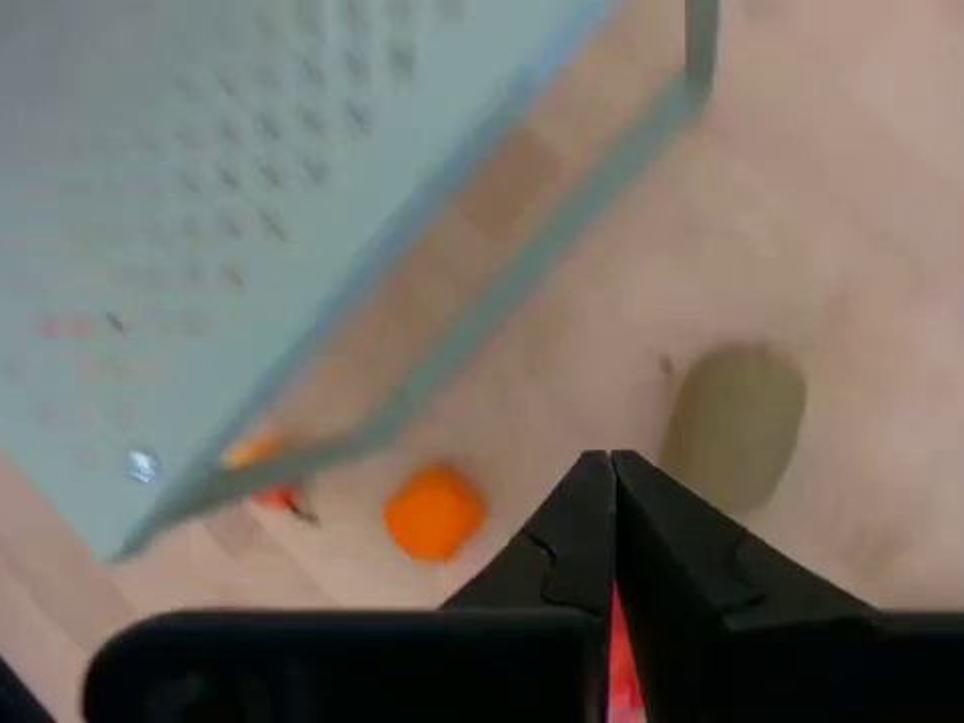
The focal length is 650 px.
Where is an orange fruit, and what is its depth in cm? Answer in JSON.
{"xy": [434, 509], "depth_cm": 28.6}
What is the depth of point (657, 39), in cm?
27.2
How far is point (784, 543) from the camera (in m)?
0.278
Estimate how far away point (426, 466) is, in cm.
30.1
